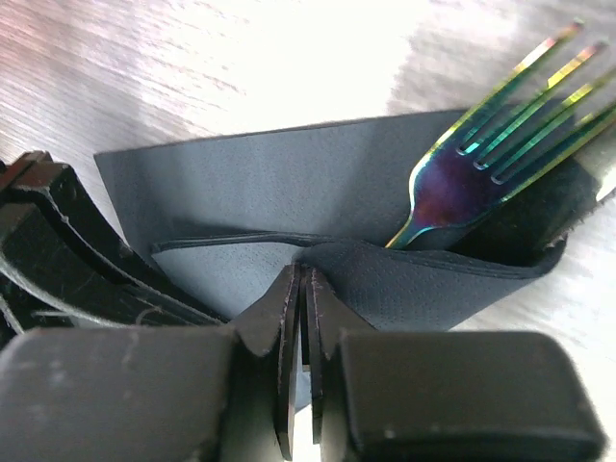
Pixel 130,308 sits 0.151 metres from the camera.
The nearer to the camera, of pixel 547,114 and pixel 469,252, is pixel 547,114.
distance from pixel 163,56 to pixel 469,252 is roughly 0.128 metres
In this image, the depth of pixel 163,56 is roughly 0.139 metres.
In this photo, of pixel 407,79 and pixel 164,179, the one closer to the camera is pixel 407,79.
